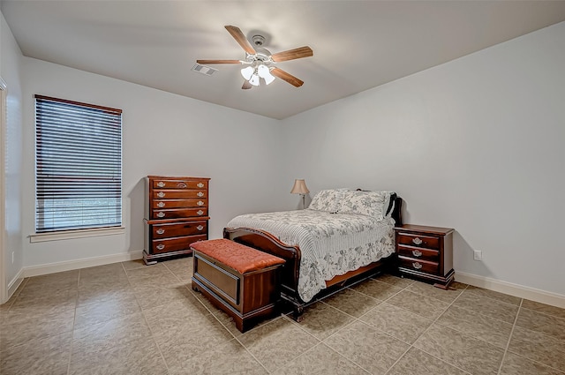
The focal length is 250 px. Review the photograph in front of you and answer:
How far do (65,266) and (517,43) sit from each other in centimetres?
606

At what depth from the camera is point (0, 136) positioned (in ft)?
7.43

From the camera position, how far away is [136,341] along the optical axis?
184cm

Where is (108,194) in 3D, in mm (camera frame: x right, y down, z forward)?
(-2598, 105, 3670)

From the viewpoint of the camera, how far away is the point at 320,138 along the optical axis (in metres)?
4.88

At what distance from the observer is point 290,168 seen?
555 centimetres

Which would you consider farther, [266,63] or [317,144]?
[317,144]

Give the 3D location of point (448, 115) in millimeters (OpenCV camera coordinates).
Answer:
(2140, -931, 3168)

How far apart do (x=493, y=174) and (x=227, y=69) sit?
138 inches

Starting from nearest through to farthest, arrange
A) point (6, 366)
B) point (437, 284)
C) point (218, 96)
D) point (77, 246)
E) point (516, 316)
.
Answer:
1. point (6, 366)
2. point (516, 316)
3. point (437, 284)
4. point (77, 246)
5. point (218, 96)

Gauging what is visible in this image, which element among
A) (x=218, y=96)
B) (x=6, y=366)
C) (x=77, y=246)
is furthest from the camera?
(x=218, y=96)

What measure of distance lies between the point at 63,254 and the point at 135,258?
0.87 meters

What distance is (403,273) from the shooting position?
315cm

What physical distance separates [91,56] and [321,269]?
3701 mm

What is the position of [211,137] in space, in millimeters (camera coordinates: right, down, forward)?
(-1360, -963, 4715)

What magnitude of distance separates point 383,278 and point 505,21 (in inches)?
119

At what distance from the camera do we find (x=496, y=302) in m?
2.50

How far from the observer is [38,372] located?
1.52 metres

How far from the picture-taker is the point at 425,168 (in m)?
3.39

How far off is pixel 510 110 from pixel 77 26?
15.3 ft

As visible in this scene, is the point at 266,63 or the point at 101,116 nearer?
the point at 266,63

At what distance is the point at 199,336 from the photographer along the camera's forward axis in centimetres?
191

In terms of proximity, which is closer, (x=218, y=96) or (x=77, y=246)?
(x=77, y=246)
